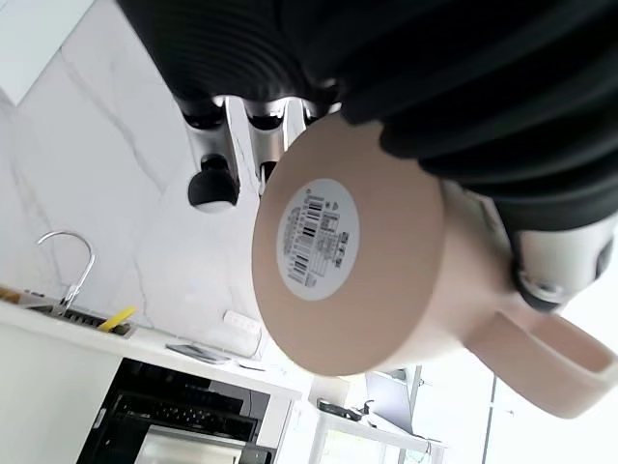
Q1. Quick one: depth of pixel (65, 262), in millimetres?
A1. 952 millimetres

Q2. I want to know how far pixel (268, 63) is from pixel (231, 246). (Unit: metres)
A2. 1.148 metres

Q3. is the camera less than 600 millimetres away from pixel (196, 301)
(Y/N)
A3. N

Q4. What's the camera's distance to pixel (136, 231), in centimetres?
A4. 103.2 centimetres

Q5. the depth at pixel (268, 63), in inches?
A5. 2.6 inches

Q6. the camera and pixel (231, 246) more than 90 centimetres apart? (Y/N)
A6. Y

